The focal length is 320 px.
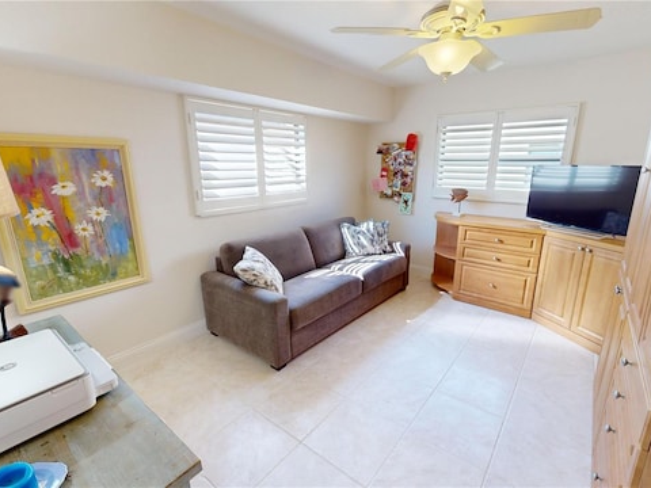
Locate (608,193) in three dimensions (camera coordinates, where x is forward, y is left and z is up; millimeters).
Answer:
(2412, -2211, 398)

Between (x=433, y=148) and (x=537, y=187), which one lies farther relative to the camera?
(x=433, y=148)

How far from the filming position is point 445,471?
1.57m

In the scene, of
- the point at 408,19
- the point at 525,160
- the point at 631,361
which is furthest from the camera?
the point at 525,160

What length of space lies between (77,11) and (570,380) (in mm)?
3661

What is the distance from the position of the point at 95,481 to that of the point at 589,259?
317 centimetres

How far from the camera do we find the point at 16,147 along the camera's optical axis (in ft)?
5.95

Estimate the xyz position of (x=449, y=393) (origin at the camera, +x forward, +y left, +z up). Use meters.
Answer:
(2.09, -0.82, -0.99)

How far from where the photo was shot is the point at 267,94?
2.58 meters

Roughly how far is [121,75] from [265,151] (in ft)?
4.37

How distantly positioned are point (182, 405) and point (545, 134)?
3.88m

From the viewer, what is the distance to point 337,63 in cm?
301

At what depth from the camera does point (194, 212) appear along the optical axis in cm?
272

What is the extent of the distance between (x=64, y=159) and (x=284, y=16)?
5.29 ft

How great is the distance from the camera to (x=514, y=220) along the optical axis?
3.34 meters

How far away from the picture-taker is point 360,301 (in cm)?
303

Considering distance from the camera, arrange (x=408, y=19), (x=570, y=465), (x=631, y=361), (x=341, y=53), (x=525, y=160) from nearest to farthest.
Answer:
(x=631, y=361), (x=570, y=465), (x=408, y=19), (x=341, y=53), (x=525, y=160)

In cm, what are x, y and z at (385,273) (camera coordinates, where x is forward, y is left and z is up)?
(322, -62, -29)

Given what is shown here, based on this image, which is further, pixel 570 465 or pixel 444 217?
pixel 444 217

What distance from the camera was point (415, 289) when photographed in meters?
3.80

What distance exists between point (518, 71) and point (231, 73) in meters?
2.79

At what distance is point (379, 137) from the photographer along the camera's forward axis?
4334 mm

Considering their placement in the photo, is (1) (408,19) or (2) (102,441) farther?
(1) (408,19)
